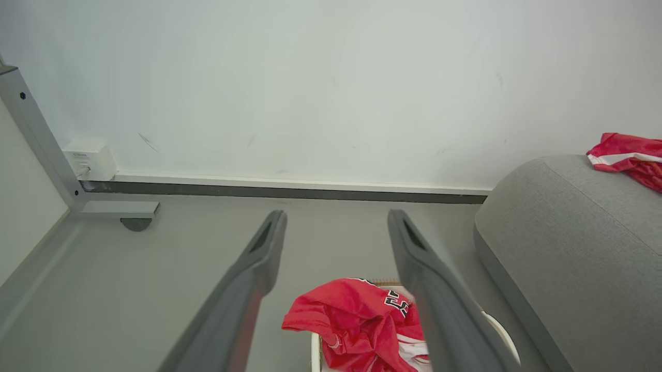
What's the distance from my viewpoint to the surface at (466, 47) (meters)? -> 0.596 m.
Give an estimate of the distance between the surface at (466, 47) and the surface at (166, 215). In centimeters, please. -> 89.5 cm.
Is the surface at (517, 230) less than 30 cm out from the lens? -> No.
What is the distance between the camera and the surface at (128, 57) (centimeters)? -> 53.1 cm.
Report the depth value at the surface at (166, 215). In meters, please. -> 0.698 m.
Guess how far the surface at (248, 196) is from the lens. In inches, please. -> 31.5 in.
